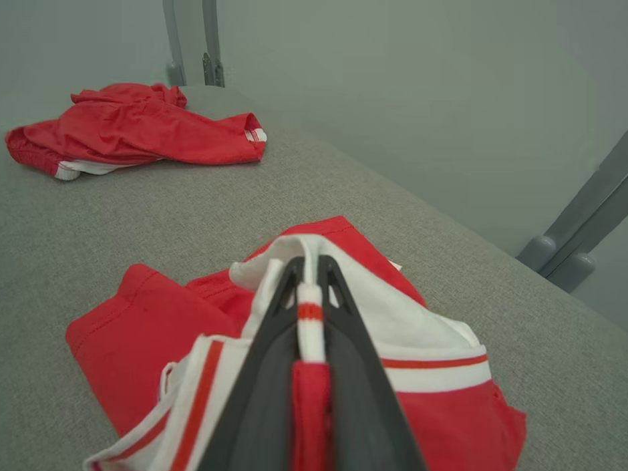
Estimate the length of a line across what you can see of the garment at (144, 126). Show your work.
Physical size ≈ 26.3 cm
Endpoints: (6, 140), (254, 115)
Size in the image = sqrt((254 - 6)^2 + (140 - 115)^2) = 249 px
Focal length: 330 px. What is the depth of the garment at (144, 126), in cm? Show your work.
Distance from the camera = focal length * physical size / size in the image = 330 * 26.3 / 249 = 34.9 cm
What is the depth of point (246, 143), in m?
0.35
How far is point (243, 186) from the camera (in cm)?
32.6
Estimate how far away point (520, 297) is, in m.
0.25
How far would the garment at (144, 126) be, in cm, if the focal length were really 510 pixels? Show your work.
Distance from the camera = focal length * physical size / size in the image = 510 * 26.3 / 249 = 53.9 cm
